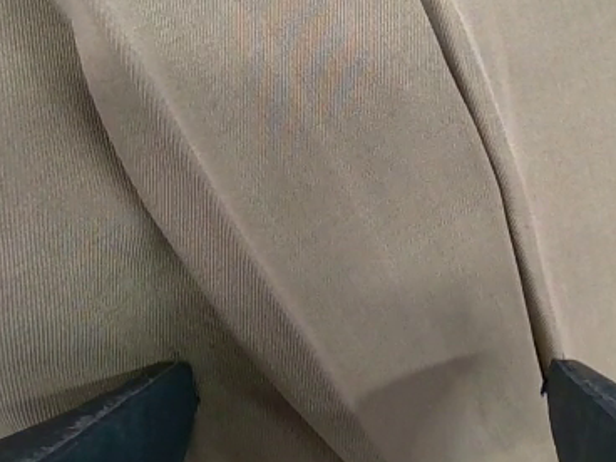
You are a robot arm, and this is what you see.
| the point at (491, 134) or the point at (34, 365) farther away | The point at (491, 134) |
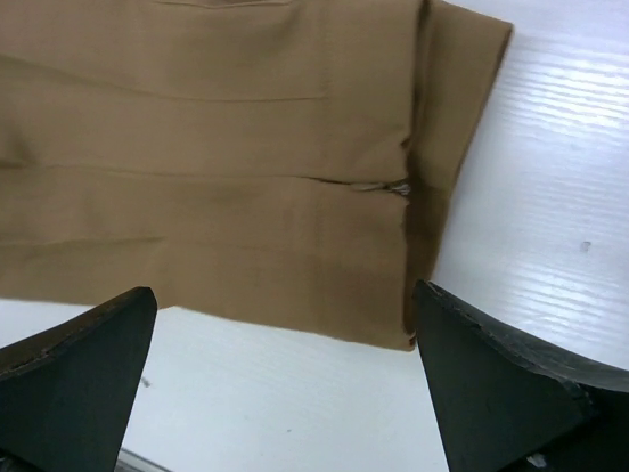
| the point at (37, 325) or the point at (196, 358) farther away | The point at (37, 325) |
